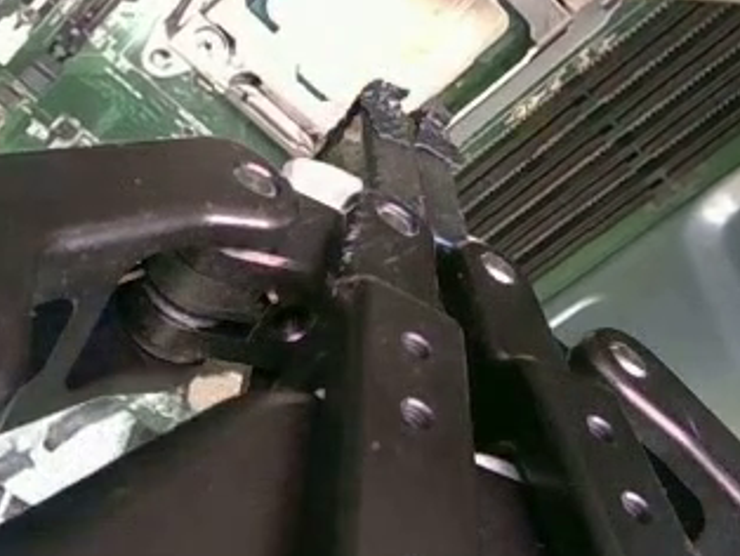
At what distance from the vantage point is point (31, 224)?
0.084 metres

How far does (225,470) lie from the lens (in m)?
0.076

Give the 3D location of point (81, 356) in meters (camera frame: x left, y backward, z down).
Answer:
(0.031, -0.100, 0.008)

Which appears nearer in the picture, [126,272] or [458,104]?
[126,272]

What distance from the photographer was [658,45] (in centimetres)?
21.3

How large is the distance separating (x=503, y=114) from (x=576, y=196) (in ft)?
0.099

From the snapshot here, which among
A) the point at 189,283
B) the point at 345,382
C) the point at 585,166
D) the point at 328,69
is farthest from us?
the point at 585,166

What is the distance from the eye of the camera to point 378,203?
0.418ft

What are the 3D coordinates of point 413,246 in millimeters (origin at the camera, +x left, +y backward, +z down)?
(-6, -124, -4)

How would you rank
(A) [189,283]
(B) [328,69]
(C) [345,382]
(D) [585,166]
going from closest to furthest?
(C) [345,382], (A) [189,283], (B) [328,69], (D) [585,166]

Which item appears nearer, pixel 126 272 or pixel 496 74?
pixel 126 272

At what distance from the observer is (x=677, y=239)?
23.8cm

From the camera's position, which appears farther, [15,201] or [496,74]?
[496,74]

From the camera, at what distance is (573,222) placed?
24.1 centimetres

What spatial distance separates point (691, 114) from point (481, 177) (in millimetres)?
51

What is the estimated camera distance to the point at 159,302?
107 millimetres

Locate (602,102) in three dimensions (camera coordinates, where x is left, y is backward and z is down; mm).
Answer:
(-55, -223, -42)

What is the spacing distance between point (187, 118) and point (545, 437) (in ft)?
0.517

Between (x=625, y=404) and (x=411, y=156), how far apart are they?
0.055 m

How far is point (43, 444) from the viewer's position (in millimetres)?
310

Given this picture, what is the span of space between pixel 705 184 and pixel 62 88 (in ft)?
0.528

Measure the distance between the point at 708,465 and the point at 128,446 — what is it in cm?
23.9

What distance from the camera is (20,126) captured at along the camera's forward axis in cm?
22.8
